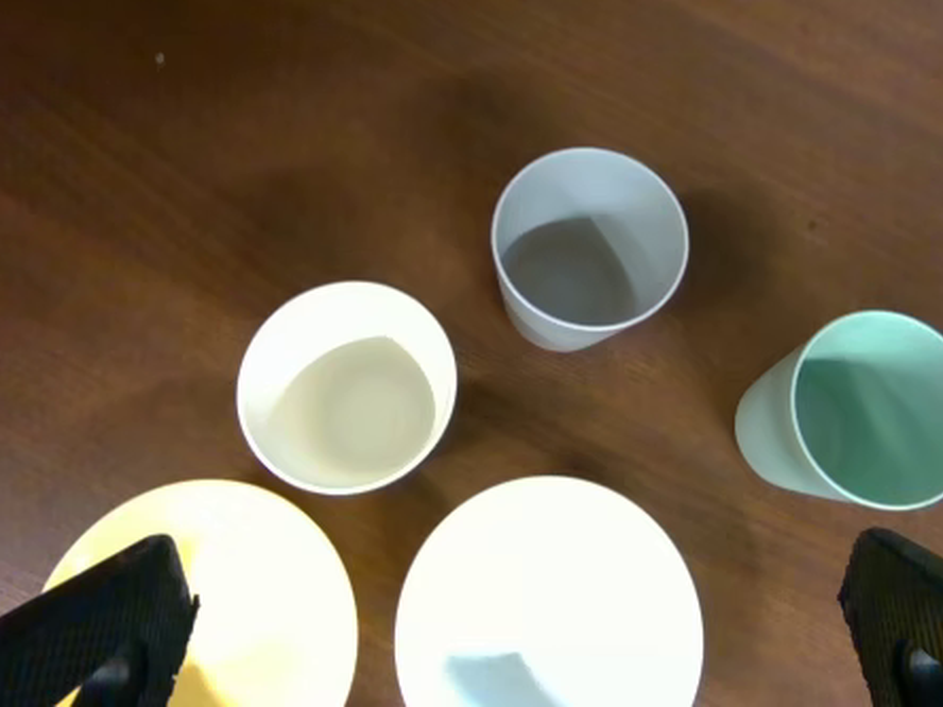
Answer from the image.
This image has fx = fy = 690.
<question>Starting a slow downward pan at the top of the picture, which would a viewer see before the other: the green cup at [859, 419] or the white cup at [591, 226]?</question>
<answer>the white cup</answer>
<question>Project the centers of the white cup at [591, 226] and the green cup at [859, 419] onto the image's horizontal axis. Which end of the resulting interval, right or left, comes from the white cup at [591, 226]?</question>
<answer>left</answer>
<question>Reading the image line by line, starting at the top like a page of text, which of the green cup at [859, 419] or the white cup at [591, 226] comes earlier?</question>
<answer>the white cup</answer>
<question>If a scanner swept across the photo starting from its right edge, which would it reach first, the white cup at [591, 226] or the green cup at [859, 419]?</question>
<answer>the green cup</answer>
